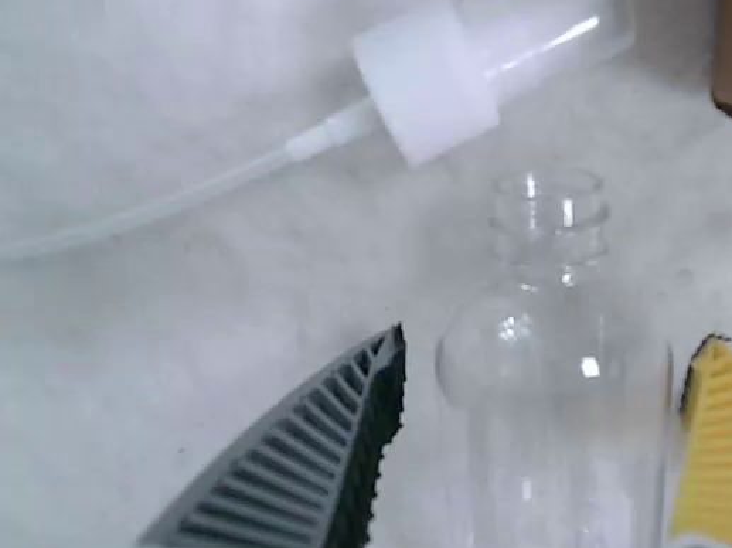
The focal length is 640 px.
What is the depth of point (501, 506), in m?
0.141
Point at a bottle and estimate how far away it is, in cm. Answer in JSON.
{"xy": [552, 377], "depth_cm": 12.9}
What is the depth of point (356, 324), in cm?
13.8
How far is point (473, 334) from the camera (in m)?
0.129
